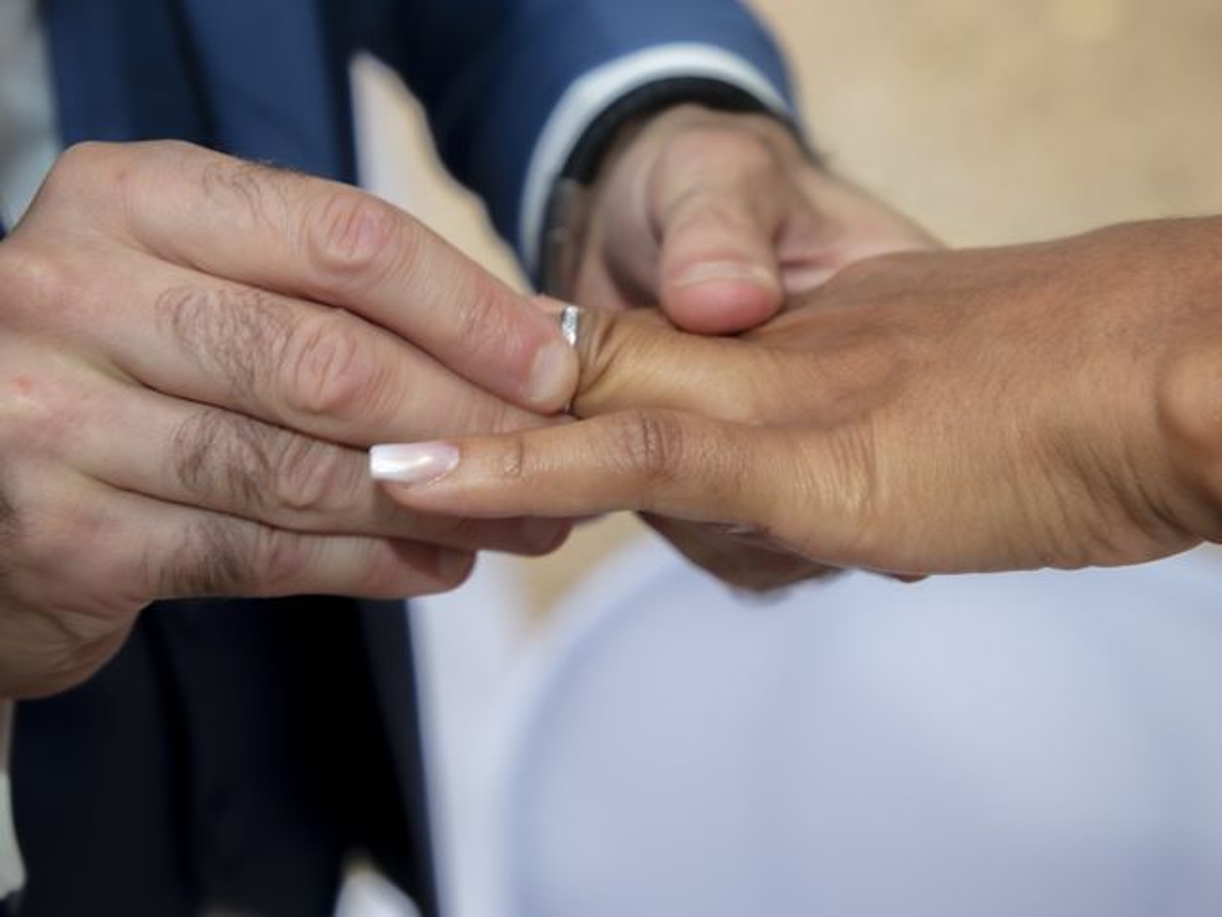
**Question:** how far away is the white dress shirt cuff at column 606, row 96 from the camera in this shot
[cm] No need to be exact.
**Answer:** 51

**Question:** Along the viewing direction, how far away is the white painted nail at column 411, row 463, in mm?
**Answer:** 405

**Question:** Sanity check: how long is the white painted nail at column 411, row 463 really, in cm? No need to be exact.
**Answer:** 2

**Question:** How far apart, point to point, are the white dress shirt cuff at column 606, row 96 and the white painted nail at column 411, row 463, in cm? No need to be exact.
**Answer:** 15

